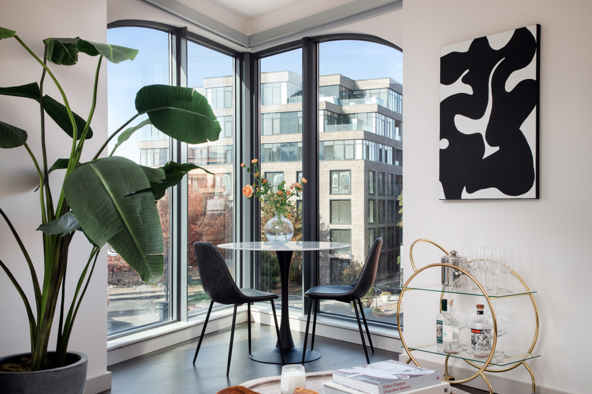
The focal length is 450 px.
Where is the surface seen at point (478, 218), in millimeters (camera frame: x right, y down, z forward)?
(1158, 134, 2875)

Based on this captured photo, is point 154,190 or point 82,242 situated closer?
point 154,190

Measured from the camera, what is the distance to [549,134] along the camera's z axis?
261 centimetres

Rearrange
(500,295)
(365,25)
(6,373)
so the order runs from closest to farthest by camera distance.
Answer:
(6,373) → (500,295) → (365,25)

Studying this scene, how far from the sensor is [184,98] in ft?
7.06

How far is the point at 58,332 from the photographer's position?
2250mm

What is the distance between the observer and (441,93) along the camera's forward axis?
119 inches

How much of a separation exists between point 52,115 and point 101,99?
67 centimetres

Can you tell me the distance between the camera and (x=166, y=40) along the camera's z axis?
4.03 meters

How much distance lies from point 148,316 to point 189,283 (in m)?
0.49

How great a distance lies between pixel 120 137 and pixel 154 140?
5.64ft

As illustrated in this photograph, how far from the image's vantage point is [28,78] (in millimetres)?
2490

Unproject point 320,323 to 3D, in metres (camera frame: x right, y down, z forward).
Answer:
(0.22, 1.13, 4.05)

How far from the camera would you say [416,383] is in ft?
4.65

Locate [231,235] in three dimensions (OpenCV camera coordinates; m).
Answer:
(-0.67, 0.40, 4.66)

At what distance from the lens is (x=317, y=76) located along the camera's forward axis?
4363 millimetres

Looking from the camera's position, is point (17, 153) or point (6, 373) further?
point (17, 153)

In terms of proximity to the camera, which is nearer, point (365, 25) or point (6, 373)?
point (6, 373)

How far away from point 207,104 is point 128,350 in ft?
7.16

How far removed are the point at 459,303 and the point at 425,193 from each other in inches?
29.9

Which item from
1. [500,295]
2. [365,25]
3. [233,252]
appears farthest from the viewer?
[233,252]

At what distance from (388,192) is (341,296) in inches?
43.4

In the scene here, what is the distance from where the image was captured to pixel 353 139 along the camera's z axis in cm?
408
